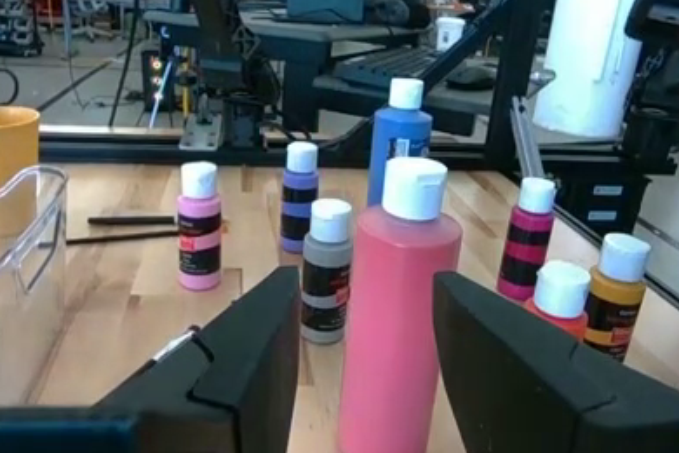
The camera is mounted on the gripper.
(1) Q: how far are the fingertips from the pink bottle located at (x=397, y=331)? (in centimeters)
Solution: 17.0 cm
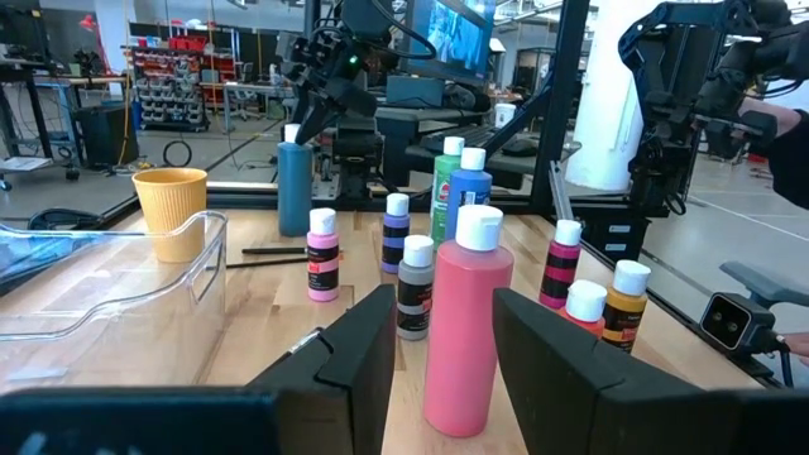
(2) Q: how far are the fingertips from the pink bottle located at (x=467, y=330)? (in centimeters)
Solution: 17.0 cm
